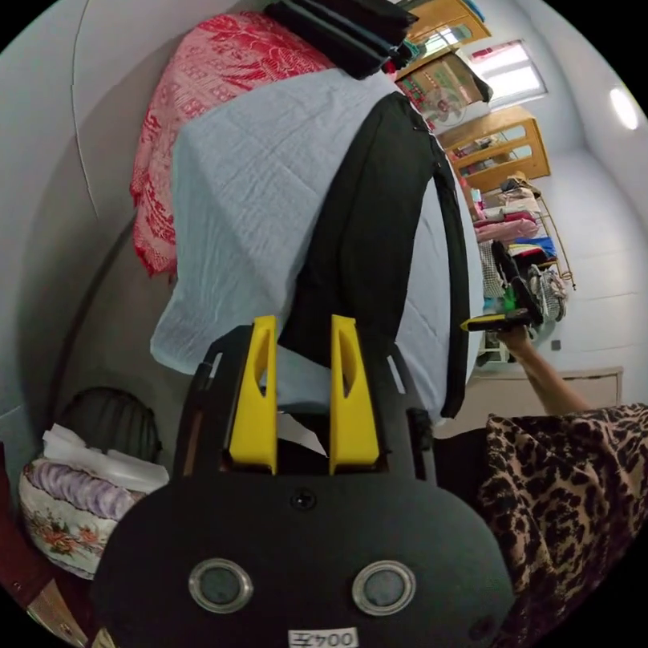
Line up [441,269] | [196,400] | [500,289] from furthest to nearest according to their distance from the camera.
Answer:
[500,289], [441,269], [196,400]

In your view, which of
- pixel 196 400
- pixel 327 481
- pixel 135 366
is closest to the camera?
pixel 327 481

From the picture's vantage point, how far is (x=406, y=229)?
35.3 cm

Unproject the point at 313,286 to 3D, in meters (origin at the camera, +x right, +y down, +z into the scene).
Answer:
(-0.009, -0.033, 0.195)

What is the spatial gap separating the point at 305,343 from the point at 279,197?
0.137 m

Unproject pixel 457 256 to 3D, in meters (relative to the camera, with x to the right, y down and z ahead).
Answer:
(0.378, -0.187, 0.560)

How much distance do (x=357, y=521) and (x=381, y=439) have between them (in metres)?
0.029

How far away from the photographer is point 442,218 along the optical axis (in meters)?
0.525

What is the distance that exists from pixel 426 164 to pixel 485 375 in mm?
2127

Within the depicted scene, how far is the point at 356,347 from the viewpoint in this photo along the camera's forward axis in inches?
3.92

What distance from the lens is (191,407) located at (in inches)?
2.71

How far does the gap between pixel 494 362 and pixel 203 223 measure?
242.2 centimetres

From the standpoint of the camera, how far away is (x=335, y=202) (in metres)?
0.234

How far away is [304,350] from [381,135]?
0.467 m

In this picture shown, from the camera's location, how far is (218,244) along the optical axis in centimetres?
17.0

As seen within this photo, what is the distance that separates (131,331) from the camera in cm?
62.2

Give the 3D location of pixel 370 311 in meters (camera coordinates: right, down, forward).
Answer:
(0.053, -0.014, 0.250)

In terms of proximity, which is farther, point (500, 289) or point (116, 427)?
point (500, 289)

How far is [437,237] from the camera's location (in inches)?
18.37

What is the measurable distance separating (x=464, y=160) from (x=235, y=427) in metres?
3.735

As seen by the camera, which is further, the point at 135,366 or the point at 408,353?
the point at 135,366

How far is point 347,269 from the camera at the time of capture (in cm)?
22.4
